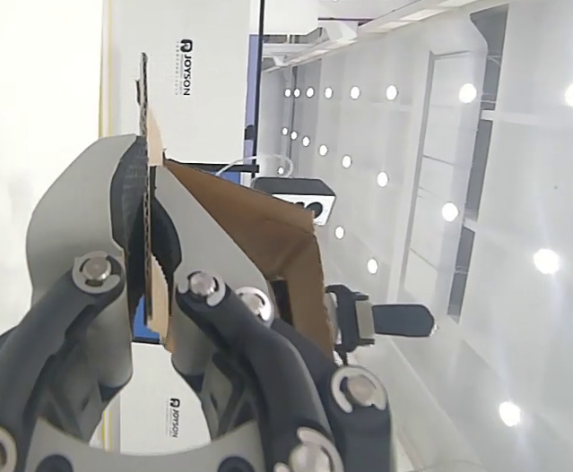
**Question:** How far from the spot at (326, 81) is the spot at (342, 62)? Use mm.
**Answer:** Just about 410 millimetres.

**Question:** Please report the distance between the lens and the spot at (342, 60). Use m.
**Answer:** Looks like 7.08 metres.

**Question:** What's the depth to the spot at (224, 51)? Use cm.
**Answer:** Its depth is about 296 centimetres.

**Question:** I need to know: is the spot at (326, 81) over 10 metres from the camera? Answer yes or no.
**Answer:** no

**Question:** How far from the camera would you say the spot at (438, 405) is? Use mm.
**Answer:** Roughly 6142 millimetres from the viewpoint.

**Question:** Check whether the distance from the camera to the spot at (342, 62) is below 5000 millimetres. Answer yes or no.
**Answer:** no

